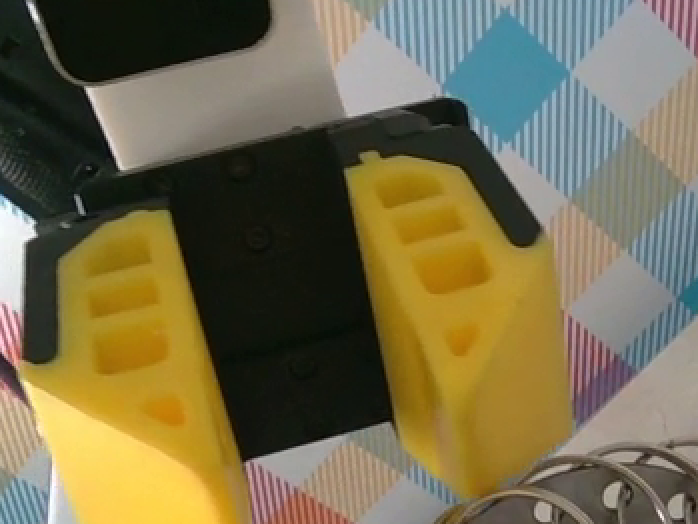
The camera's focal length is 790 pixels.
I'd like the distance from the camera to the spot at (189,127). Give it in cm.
16.3 centimetres

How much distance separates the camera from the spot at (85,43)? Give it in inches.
5.8 inches

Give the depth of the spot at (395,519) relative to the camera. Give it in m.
0.917 metres

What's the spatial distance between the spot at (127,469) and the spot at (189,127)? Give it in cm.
8.4 centimetres

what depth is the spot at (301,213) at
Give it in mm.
162 millimetres

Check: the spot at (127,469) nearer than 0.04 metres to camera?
nope

